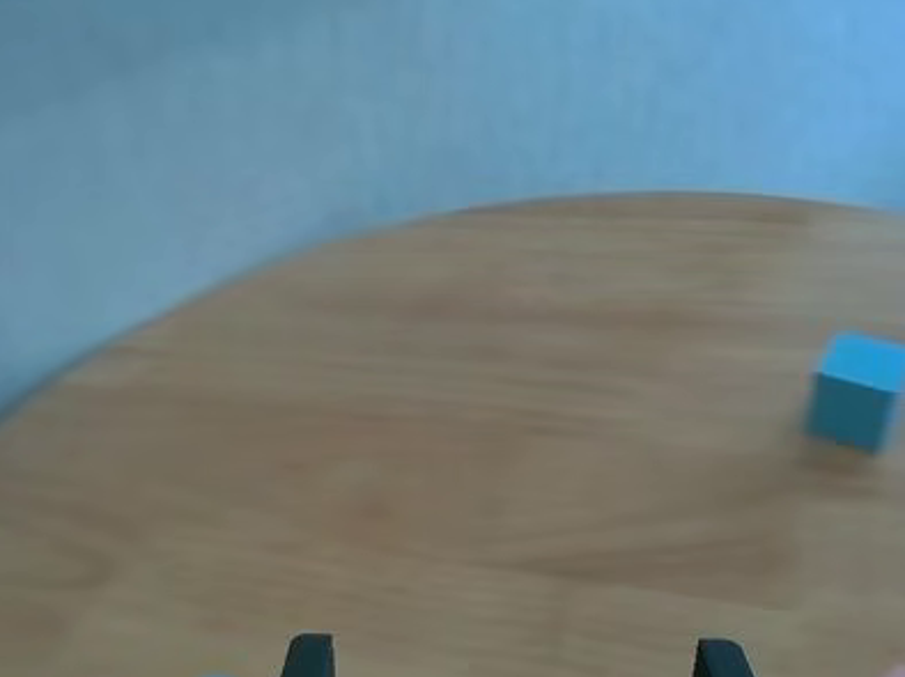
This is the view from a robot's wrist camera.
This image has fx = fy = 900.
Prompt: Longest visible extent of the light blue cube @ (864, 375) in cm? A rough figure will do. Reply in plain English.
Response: 4 cm or so.

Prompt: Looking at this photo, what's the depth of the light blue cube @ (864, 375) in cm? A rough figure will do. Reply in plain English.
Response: The light blue cube @ (864, 375) sits about 33 cm away.

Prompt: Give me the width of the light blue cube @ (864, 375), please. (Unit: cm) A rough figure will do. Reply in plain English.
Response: That'd be about 3 cm.

